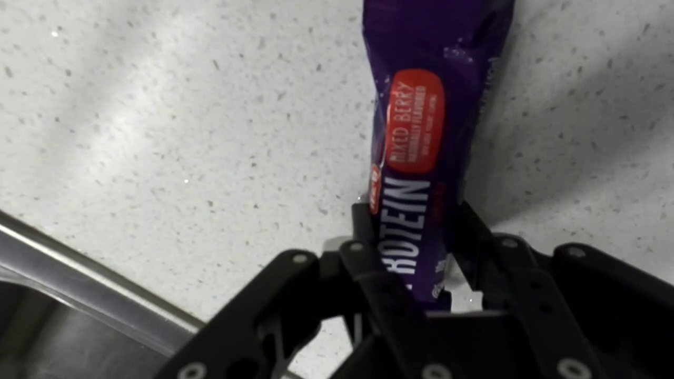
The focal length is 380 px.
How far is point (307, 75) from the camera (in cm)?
14.5
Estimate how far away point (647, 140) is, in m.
0.15
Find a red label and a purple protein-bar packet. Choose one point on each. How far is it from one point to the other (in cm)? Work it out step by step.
Red label: at (415, 112), depth ≈ 12.4 cm
Purple protein-bar packet: at (434, 38), depth ≈ 11.5 cm
Difference across the image ≈ 2.1 cm
Depth difference = 12.4 - 11.5 = 0.9 cm
Straight-line distance = √(difference across the image² + depth difference²) = √(2.1² + 0.9²) = 2.3 cm
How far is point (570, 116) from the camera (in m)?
0.14
